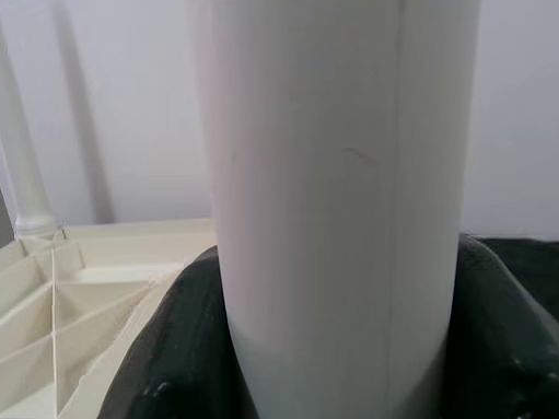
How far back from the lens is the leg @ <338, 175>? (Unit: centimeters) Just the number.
5.4

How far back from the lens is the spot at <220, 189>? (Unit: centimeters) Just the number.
6.1

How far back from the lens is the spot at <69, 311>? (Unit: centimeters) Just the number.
38.4

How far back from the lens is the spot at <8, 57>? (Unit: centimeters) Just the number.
49.4

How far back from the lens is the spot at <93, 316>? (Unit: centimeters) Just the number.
34.0

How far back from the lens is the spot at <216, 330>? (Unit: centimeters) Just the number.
6.2

